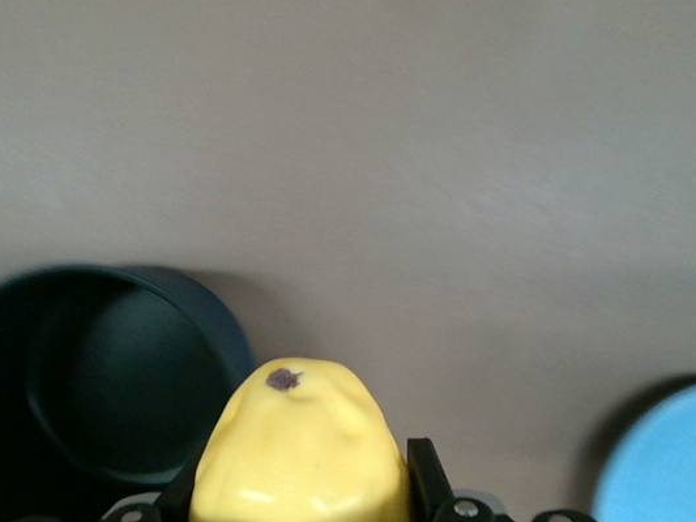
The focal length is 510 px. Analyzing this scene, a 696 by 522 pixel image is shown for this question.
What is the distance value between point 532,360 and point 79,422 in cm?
31.8

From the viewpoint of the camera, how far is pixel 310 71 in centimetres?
33.6

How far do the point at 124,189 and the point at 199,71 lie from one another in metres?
0.093

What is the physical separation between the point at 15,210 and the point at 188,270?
123mm

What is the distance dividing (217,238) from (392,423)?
17.7cm

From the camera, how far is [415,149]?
34.1cm

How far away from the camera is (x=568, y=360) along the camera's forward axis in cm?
35.1

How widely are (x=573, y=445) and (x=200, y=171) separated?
0.324m

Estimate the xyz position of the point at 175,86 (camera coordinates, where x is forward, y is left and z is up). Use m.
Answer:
(0.335, 0.113, 0.115)

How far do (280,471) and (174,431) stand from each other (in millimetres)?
254

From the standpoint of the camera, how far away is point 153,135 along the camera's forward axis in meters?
0.337

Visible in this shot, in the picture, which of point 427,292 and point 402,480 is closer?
point 402,480

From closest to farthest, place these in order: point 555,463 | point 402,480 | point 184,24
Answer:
1. point 402,480
2. point 184,24
3. point 555,463

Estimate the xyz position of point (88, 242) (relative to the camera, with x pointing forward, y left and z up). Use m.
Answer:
(0.342, 0.176, 0.013)

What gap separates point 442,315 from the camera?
1.143 ft

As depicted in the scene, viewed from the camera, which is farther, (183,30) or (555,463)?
(555,463)

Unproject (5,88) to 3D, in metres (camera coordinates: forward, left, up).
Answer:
(0.334, 0.225, 0.114)

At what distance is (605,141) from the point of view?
0.341 m

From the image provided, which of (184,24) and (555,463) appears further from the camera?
(555,463)

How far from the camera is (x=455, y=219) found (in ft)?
1.129

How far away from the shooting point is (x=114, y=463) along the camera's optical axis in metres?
0.347

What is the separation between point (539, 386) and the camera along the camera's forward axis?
0.352 m

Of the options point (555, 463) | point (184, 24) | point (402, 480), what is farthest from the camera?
point (555, 463)
